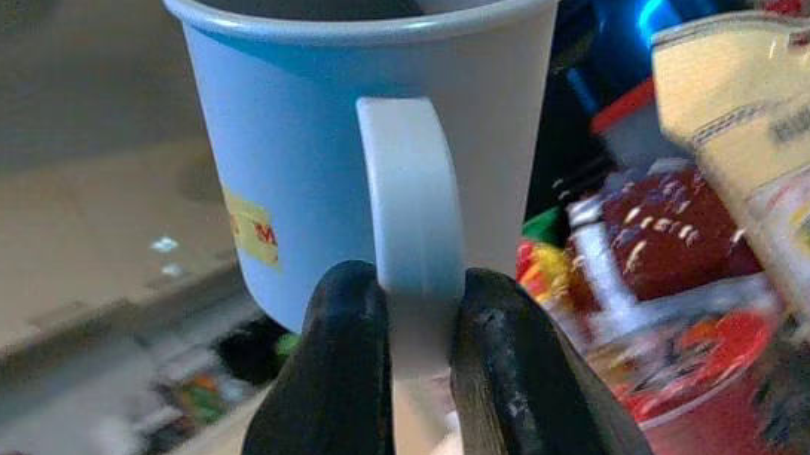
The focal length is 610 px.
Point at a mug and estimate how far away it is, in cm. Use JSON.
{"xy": [370, 58], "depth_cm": 9.9}
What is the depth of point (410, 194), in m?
0.086
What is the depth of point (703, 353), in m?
0.303
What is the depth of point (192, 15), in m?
0.109
